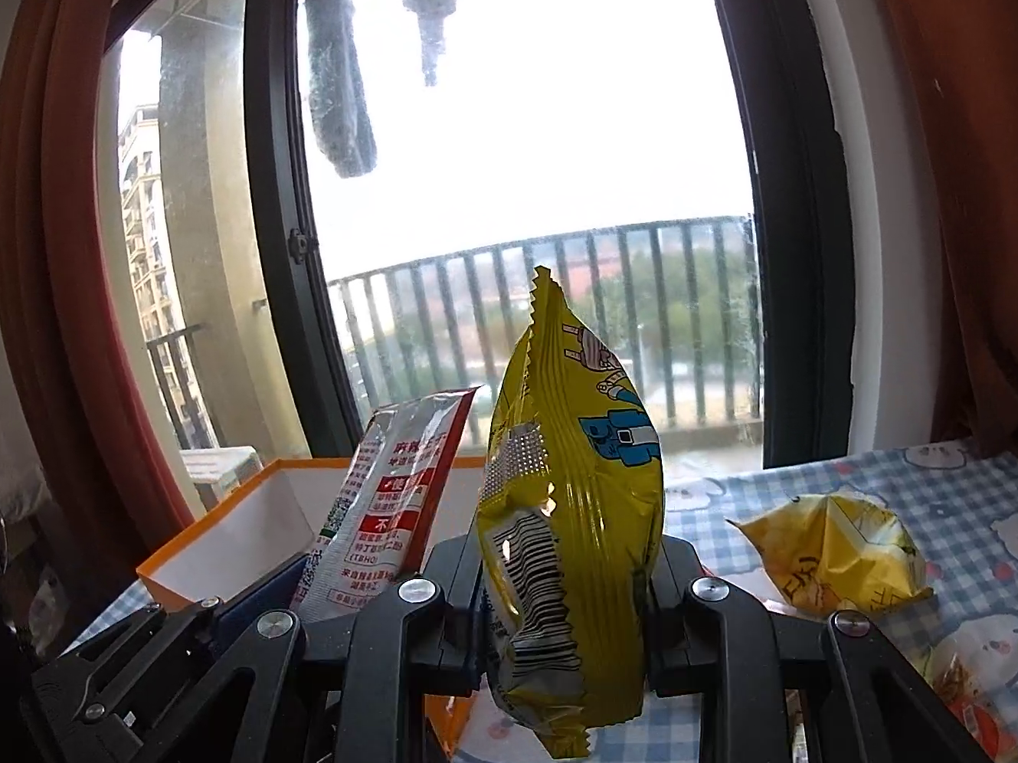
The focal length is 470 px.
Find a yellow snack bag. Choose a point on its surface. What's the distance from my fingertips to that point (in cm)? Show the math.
Where the fingertips would meet: at (565, 511), depth ~ 12.9 cm
Yellow snack bag: at (571, 508), depth ~ 8.0 cm
Forward = object depth - fingertip depth = 8.0 - 12.9 = -4.9 cm
Right of the fingertips ~ 0.1 cm
Down from the fingertips ~ -1.5 cm
Distance = sqrt(forward**2 + right**2 + down**2) = sqrt((-4.9)**2 + 0.1**2 + (-1.5)**2) = 5.1 cm
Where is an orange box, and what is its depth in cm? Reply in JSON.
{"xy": [250, 538], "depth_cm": 38.8}
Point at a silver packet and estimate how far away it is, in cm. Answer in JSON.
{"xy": [392, 508], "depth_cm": 15.0}
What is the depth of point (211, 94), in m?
1.612
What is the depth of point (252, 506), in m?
0.403
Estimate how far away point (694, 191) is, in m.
0.606
